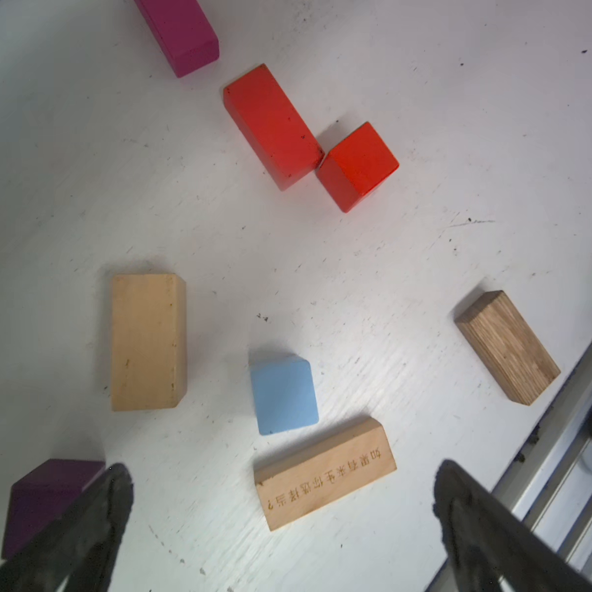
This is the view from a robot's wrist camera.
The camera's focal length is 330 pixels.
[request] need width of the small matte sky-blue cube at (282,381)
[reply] The small matte sky-blue cube at (282,381): about 0.030m.
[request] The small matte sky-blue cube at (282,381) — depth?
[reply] That's 0.162m.
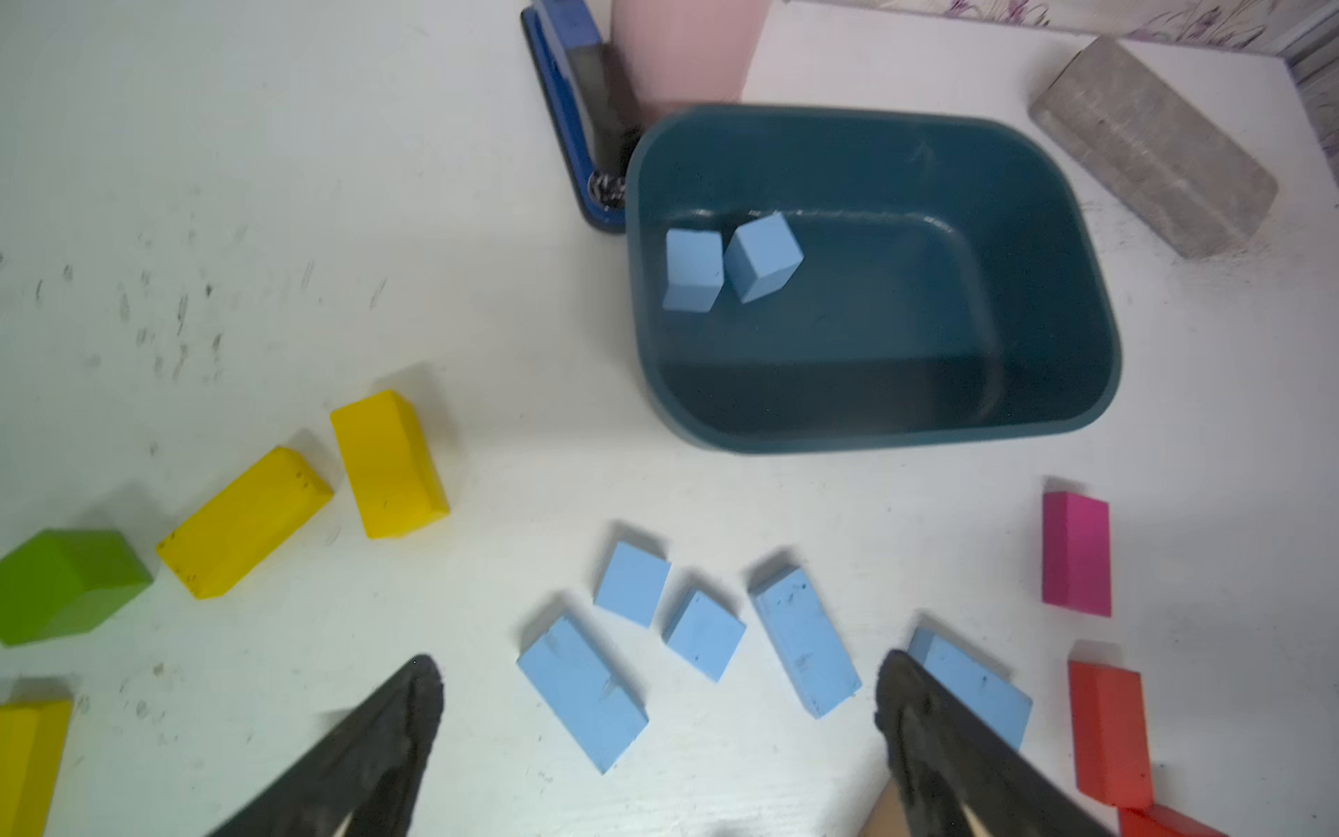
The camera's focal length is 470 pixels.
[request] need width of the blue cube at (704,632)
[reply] The blue cube at (704,632): about 0.032m.
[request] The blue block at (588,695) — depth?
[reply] That's 0.212m.
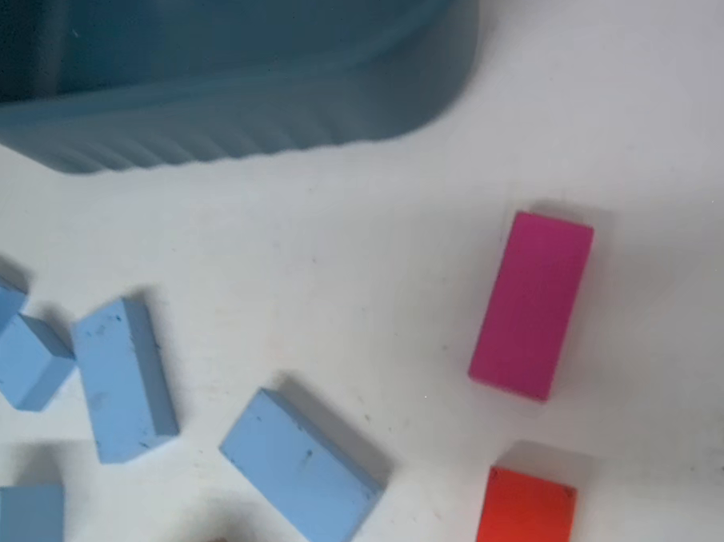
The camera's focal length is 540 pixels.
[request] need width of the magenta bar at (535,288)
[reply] The magenta bar at (535,288): about 0.028m.
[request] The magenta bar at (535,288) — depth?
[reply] That's 0.191m.
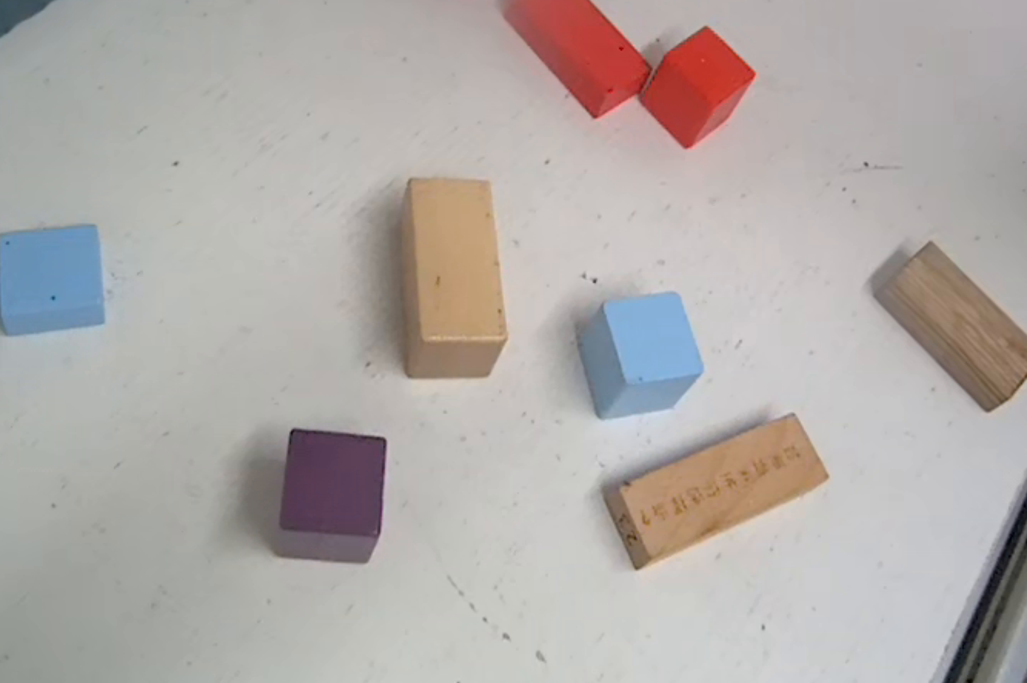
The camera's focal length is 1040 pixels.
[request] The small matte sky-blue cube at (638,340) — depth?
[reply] That's 0.350m.
